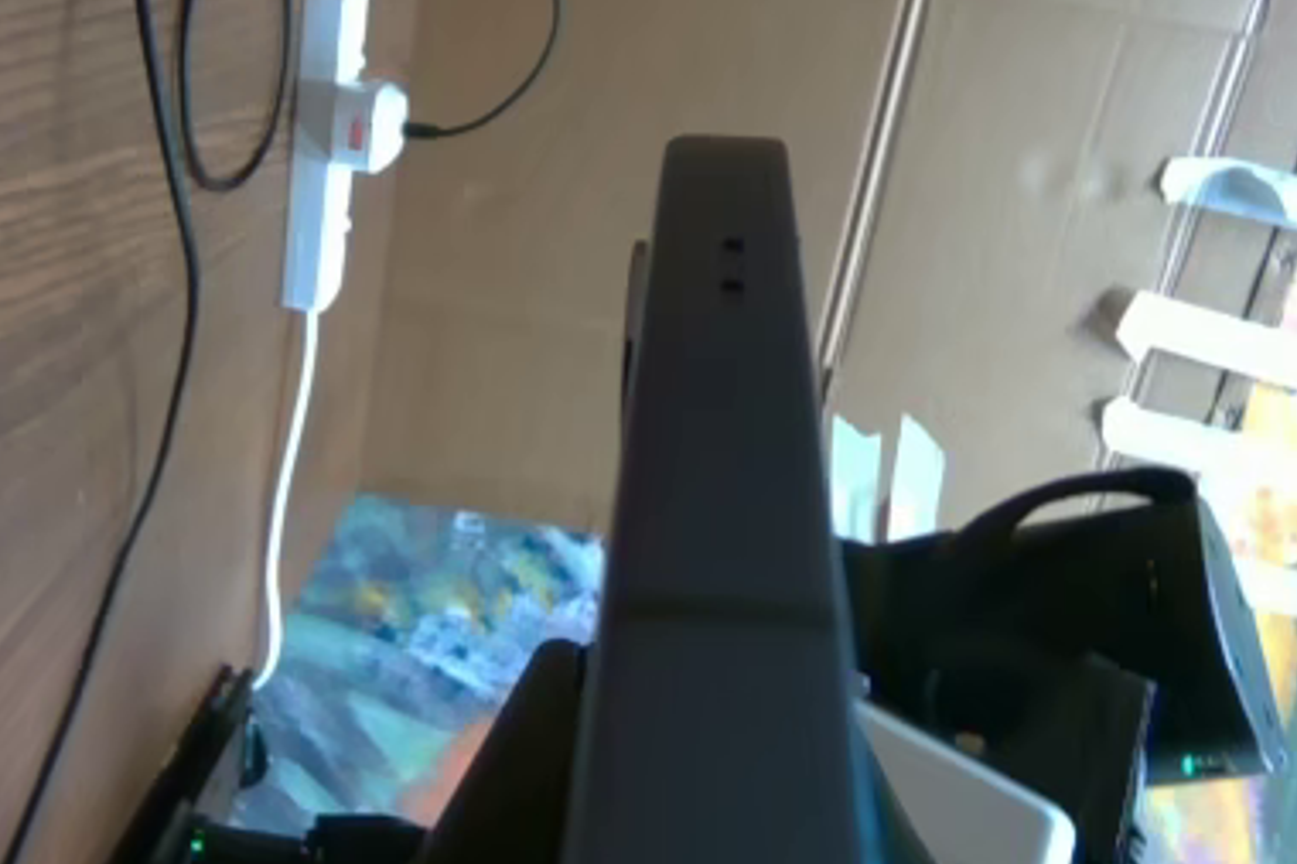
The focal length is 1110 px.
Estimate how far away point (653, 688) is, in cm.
7.1
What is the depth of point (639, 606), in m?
0.077
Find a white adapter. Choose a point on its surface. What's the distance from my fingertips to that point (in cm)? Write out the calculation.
Where the fingertips would meet: at (619, 695), depth ≈ 9.5 cm
White adapter: at (349, 114), depth ≈ 65.3 cm
Ahead = object depth - fingertip depth = 65.3 - 9.5 = 55.8 cm
Right of the fingertips ≈ -16.4 cm
Down from the fingertips ≈ -14.5 cm
Distance = sqrt(ahead^2 + right^2 + down^2) = sqrt(55.8^2 + (-16.4)^2 + (-14.5)^2) = 59.9 cm
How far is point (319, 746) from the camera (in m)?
1.192
